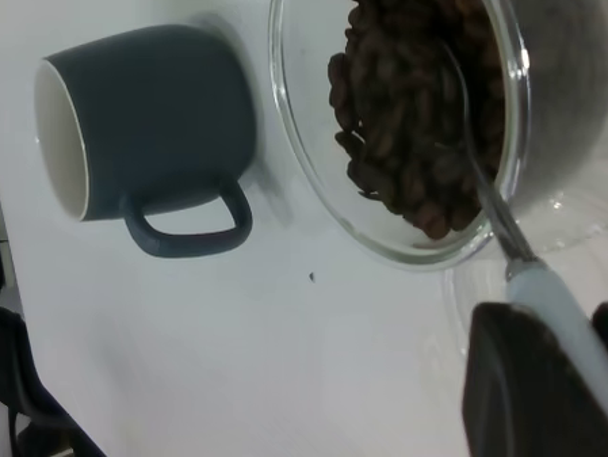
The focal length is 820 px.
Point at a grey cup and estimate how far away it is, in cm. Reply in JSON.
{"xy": [150, 125], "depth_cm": 36.2}
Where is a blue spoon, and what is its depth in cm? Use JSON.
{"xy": [492, 191], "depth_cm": 16.6}
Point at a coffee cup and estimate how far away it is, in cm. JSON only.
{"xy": [566, 50], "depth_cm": 16.2}
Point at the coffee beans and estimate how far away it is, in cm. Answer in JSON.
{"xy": [408, 79], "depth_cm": 18.3}
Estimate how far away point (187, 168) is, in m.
0.375
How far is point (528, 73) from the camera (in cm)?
15.4
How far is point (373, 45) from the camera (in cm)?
19.5
